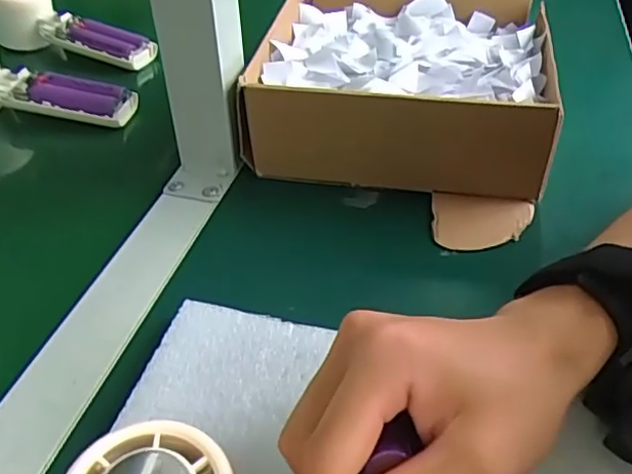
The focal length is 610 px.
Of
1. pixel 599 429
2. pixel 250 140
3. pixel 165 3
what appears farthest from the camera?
pixel 250 140

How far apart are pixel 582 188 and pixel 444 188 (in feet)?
0.323

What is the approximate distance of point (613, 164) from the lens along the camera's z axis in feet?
1.432

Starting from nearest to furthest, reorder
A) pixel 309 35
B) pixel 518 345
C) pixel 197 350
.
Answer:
pixel 518 345 → pixel 197 350 → pixel 309 35

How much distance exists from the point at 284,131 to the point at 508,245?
0.519ft

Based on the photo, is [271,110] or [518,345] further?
[271,110]

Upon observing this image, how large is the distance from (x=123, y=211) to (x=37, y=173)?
72mm

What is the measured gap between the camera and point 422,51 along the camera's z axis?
0.432 meters

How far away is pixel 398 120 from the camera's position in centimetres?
37.0

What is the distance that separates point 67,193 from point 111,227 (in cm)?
4.3

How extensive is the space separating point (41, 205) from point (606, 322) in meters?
0.431

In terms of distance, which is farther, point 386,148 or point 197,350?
point 386,148

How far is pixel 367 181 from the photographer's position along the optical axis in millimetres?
408

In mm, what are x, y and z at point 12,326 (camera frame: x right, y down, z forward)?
(-256, 75, 529)

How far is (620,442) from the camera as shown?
0.253 m

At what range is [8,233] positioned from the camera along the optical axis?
0.510 meters

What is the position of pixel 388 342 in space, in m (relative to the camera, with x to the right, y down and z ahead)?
(0.024, 0.034, 0.199)

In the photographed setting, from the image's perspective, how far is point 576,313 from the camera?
0.243 m

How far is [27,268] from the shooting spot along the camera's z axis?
1.703 ft

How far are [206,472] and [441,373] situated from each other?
8.6 centimetres

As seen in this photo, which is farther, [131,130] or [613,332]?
[131,130]

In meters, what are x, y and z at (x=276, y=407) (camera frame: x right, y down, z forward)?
(-0.018, 0.078, 0.285)

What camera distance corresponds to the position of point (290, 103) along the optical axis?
1.229 feet
